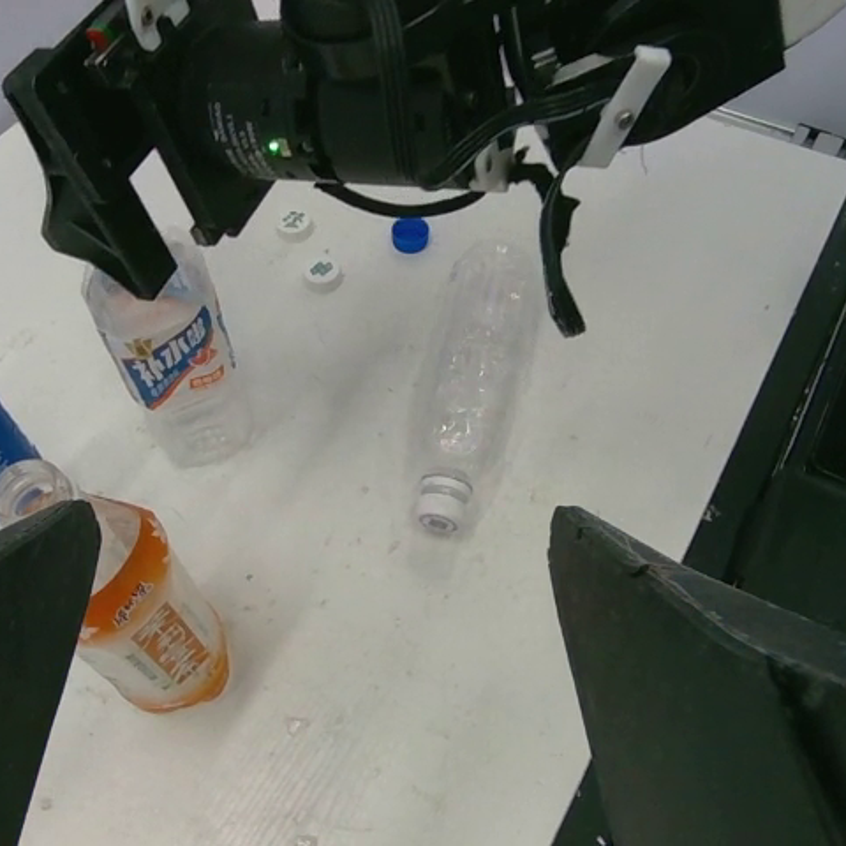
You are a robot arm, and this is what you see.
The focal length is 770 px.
- The plain bottle seen at (473, 378): how wide? Measure in mm.
= 71
- Between the plain bottle seen at (473, 378) and the orange bottle seen at (150, 626), what's closest to the camera?
= orange bottle
- What distance separates the orange bottle seen at (150, 626) from the blue cap seen at (404, 238)? Measure in mm.
= 395
- what's the real distance the white cap seen at (441, 510) to the plain bottle seen at (473, 378)
Measure in mm.
= 126
